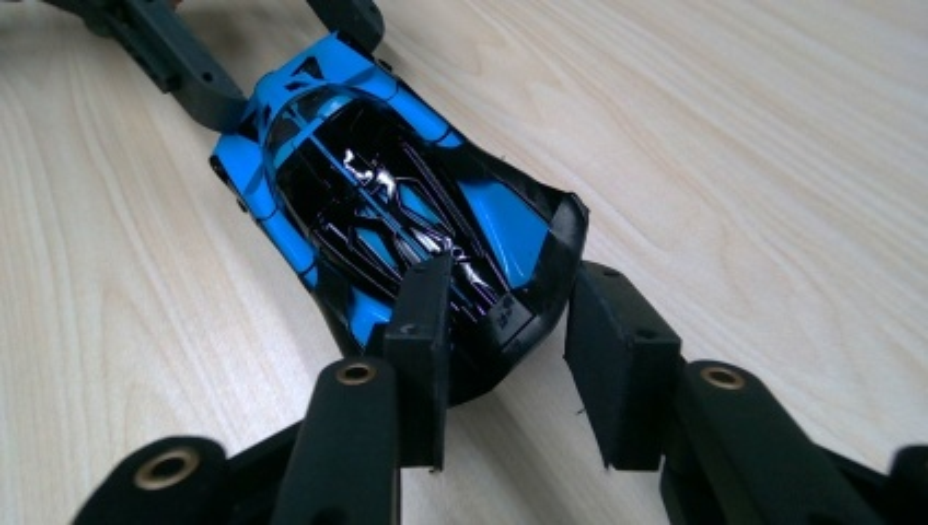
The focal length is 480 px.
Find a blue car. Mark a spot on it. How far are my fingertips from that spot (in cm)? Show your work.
Where the fingertips would meet: at (500, 298), depth: about 11.2 cm
Blue car: at (373, 191), depth: about 11.8 cm
Forward = object depth - fingertip depth = 11.8 - 11.2 = 0.6 cm
Right of the fingertips: about -3.1 cm
Down from the fingertips: about -2.6 cm
Straight-line distance = sqrt(forward^2 + right^2 + down^2) = sqrt(0.6^2 + (-3.1)^2 + (-2.6)^2) = 4.1 cm
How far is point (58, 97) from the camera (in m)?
0.22
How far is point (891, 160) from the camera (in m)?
0.17
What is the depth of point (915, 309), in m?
0.14
